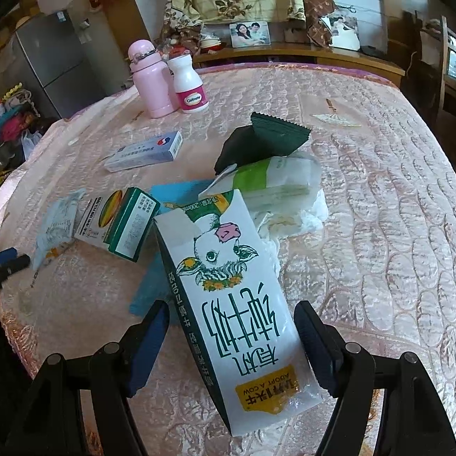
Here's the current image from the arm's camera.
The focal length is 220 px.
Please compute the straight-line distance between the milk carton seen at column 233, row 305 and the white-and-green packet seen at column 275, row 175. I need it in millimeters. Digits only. 81
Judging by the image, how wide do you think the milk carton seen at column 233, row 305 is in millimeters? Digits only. 48
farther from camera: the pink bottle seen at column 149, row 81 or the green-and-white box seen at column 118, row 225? pink bottle
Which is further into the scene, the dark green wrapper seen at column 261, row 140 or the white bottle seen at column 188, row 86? white bottle
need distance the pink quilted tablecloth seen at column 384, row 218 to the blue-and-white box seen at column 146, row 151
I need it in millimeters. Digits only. 280
